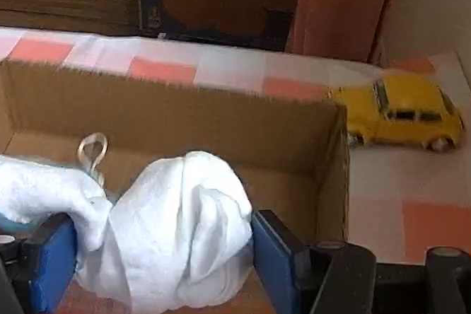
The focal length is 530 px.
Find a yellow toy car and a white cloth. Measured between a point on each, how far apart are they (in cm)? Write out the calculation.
Yellow toy car: pixel (404, 107), depth ≈ 34.9 cm
White cloth: pixel (176, 245), depth ≈ 13.3 cm
Difference in the image plane ≈ 16.7 cm
Depth difference = 34.9 - 13.3 = 21.6 cm
Total distance = sqrt(difference in the image plane^2 + depth difference^2) = sqrt(16.7^2 + 21.6^2) = 27.3 cm
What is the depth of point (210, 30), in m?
1.099
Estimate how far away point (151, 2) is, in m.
1.091
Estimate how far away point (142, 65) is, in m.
0.439
